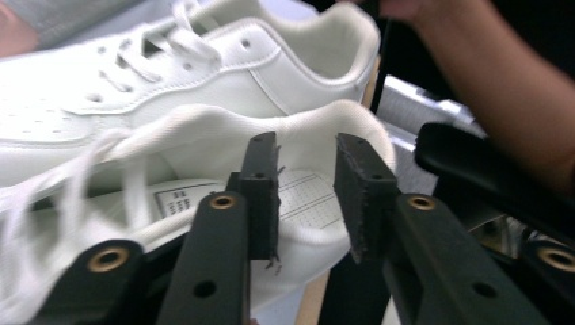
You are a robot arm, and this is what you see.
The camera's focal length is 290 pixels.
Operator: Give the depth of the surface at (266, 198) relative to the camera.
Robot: Around 8.4 cm.
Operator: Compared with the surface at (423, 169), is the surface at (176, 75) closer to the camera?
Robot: Yes.
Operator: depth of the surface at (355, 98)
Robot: Around 21.2 cm.
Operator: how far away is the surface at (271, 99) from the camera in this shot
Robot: Around 19.1 cm.
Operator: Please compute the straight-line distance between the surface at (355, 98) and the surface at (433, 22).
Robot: Around 16.1 cm.
